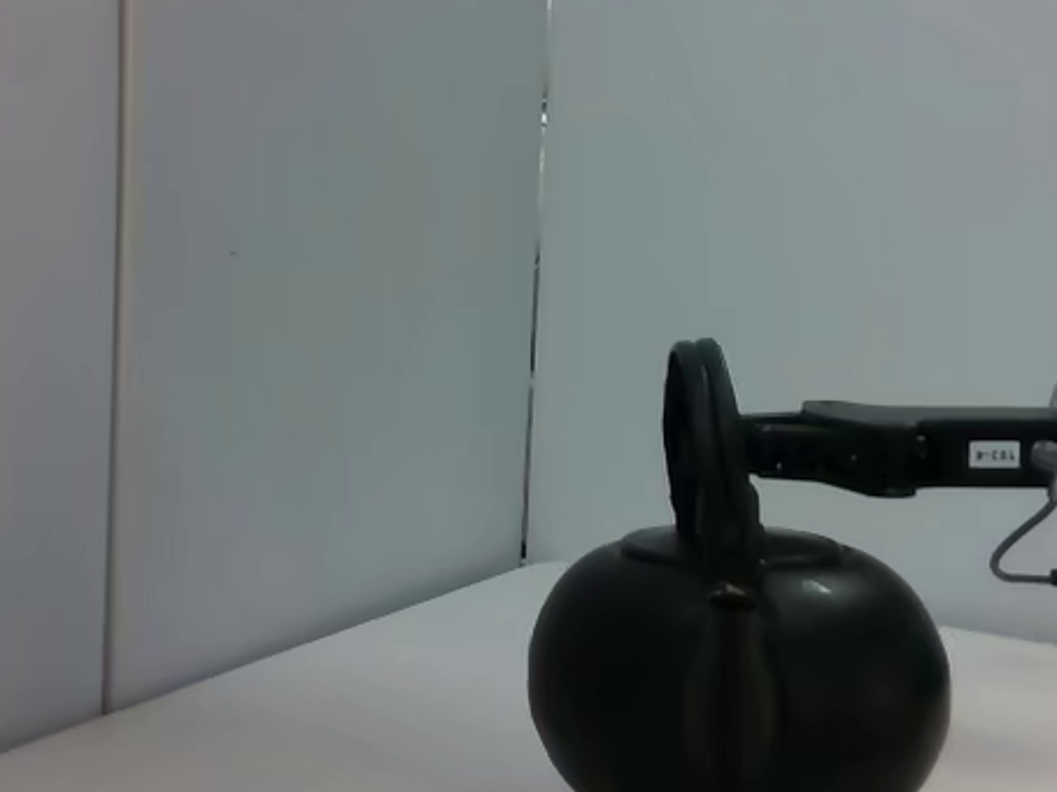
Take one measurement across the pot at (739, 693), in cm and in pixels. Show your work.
True size ≈ 10.9 cm
Edges: (555, 763), (832, 543)
Size in pixels = √((832 − 555)² + (763 − 543)²) = 354 px
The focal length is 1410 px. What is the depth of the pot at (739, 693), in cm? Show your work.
Depth = focal length × true size ÷ size in pixels = 1410 × 10.9 ÷ 354 = 43.4 cm
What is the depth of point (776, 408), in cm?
91.5
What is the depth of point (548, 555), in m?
1.00
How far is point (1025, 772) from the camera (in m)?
0.61
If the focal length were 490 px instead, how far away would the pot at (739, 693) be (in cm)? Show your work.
Depth = focal length × true size ÷ size in pixels = 490 × 10.9 ÷ 354 = 15.1 cm
